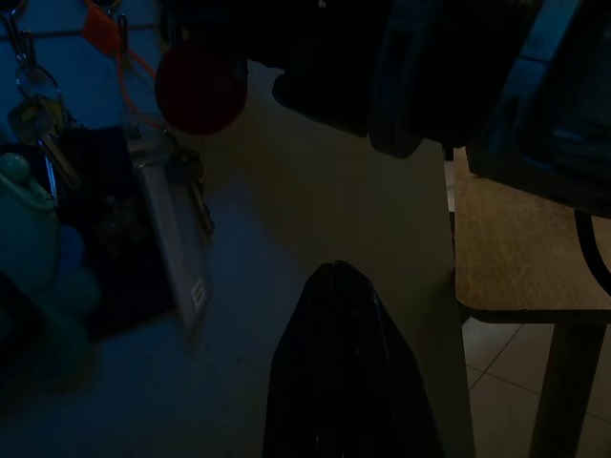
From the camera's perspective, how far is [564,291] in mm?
382

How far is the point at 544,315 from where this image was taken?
379 millimetres

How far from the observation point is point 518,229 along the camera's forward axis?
17.37 inches

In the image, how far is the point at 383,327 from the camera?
78mm

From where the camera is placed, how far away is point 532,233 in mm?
435

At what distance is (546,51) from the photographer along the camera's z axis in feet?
0.247

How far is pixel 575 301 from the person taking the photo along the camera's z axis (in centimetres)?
37.5

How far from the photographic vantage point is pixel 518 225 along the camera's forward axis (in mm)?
446
